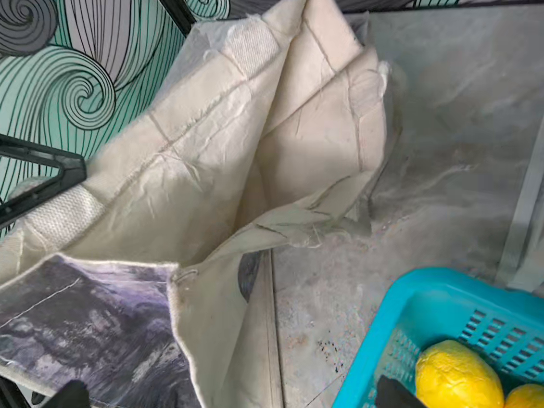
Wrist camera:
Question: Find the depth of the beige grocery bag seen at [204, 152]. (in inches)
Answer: 9.5 inches

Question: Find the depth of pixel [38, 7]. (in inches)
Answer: 18.5 inches

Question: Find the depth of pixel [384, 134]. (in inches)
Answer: 12.0 inches

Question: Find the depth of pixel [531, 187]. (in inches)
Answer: 13.3 inches

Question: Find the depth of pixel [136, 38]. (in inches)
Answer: 24.6 inches

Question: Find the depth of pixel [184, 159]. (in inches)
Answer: 9.1 inches

